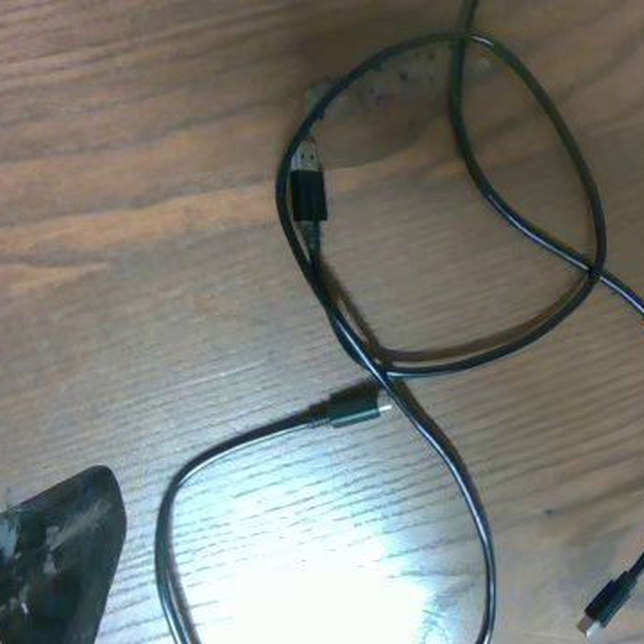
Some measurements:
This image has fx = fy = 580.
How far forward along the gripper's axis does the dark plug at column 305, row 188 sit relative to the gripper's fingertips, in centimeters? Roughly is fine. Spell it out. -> seventeen centimetres
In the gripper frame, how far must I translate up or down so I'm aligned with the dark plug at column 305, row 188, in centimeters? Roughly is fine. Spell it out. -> two centimetres up
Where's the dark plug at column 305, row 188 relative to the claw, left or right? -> left
